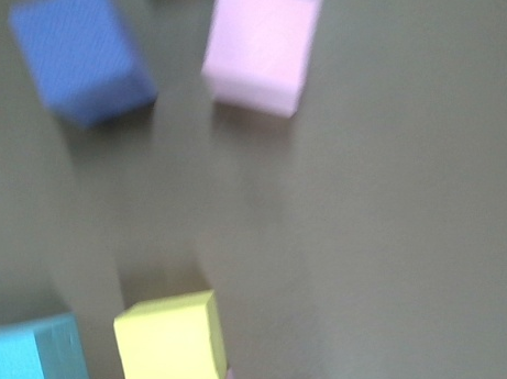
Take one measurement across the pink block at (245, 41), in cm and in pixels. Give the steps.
Real span ≈ 6.4 cm
Opposite edges: (209, 34), (309, 55)
Span in the image = sqrt((309 - 209)^2 + (55 - 34)^2) = 102 px
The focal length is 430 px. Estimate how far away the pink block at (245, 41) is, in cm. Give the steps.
Distance from the camera = focal length * real span / span in the image = 430 * 6.4 / 102 = 27.0 cm
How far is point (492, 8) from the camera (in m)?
0.33
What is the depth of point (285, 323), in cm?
33.4
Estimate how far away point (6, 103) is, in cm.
31.8
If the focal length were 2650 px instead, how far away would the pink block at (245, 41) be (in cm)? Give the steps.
Distance from the camera = focal length * real span / span in the image = 2650 * 6.4 / 102 = 166.3 cm
